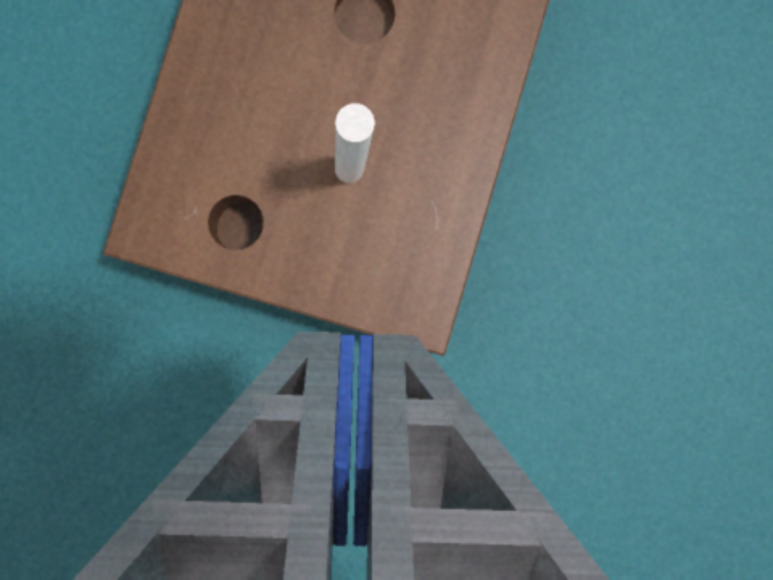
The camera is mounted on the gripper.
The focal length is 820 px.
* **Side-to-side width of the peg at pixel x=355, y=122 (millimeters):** 6
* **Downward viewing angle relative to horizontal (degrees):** 86
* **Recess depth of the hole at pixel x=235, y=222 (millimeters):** 13
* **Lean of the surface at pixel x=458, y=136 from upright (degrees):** 90
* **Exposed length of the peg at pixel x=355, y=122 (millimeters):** 40
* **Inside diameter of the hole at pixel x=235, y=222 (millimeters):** 11
